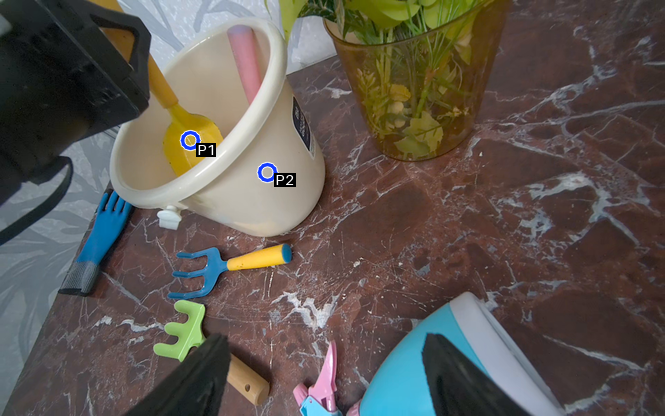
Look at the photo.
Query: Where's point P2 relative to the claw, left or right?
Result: Left.
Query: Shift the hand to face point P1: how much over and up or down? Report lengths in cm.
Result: 14.9cm left; 3.6cm up.
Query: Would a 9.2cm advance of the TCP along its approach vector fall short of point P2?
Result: Yes.
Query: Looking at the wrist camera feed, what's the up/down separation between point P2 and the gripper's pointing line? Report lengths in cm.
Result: 1.4cm up.
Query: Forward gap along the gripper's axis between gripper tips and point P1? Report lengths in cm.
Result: ~19.7cm.
